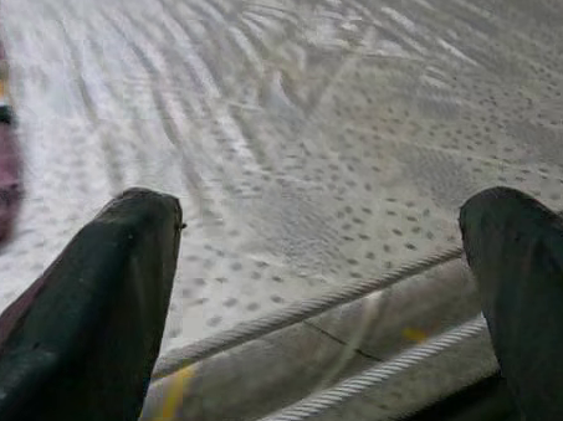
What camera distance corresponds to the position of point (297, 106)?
1.826 feet

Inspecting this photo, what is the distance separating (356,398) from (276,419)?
7.0cm

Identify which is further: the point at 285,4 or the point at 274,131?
the point at 285,4

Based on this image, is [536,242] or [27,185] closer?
[536,242]

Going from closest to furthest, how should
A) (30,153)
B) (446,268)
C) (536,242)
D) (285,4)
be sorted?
1. (536,242)
2. (446,268)
3. (30,153)
4. (285,4)

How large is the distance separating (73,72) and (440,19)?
0.54 metres

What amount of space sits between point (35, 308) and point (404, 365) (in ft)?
1.26

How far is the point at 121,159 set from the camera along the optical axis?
1.558ft

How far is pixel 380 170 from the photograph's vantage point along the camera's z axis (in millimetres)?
482

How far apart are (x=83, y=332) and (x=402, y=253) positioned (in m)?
0.37

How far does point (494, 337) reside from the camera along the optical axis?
0.10m

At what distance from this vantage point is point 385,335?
1.276ft

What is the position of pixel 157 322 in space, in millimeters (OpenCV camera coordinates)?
(-22, 20, 91)

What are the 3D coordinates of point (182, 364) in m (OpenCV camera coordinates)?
(-0.064, 0.099, 0.334)

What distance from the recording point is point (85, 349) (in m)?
0.06

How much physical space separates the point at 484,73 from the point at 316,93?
0.757 ft

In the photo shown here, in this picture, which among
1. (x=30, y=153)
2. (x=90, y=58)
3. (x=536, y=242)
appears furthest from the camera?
(x=90, y=58)

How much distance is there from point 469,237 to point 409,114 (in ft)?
1.56

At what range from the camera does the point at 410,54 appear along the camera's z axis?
66.5 centimetres

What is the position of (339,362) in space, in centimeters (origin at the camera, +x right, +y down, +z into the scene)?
(4.3, 11.0, 37.8)

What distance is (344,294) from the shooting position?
1.240 ft

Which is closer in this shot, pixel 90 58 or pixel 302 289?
pixel 302 289

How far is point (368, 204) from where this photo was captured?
1.468ft
